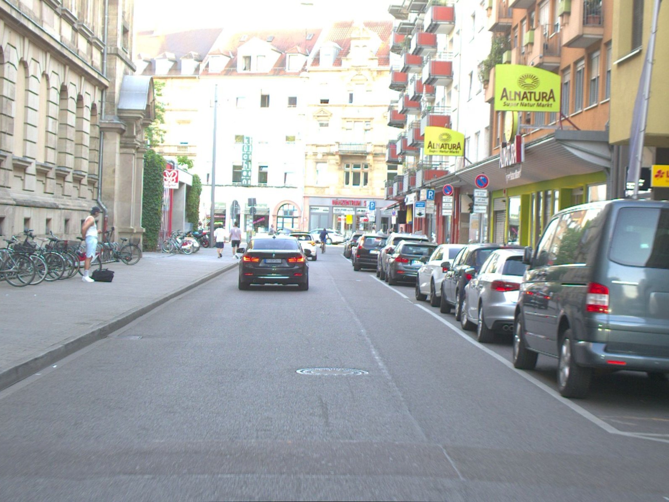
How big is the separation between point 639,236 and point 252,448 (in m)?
5.07

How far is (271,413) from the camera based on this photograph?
39.6 ft

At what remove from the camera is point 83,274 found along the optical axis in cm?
3539

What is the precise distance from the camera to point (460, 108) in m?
77.6

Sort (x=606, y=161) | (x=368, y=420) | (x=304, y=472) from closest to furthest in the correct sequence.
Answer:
(x=304, y=472) < (x=368, y=420) < (x=606, y=161)

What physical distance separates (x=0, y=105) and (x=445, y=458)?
2702 centimetres

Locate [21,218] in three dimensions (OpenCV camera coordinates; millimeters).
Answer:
(-8023, -832, 36599)

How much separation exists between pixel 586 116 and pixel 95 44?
702 inches

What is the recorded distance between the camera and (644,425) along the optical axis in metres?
12.6

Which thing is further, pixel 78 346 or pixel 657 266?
pixel 78 346

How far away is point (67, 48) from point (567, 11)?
50.9 feet

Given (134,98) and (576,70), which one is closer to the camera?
(576,70)

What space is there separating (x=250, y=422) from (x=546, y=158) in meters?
29.8

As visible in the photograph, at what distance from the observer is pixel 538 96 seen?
116 feet

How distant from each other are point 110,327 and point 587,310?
895cm

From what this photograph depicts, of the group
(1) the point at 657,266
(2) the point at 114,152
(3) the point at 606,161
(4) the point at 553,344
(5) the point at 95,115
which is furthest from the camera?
(2) the point at 114,152

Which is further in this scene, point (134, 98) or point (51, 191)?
point (134, 98)

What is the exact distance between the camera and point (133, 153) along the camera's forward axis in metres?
55.5

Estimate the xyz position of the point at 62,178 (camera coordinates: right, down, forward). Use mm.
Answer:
(-8352, -2218, 43841)

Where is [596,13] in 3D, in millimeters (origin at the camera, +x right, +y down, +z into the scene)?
(6681, -6022, 36640)

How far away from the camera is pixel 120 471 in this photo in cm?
902

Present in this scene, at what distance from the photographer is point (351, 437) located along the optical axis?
10756 millimetres

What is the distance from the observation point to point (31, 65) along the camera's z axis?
38793 mm
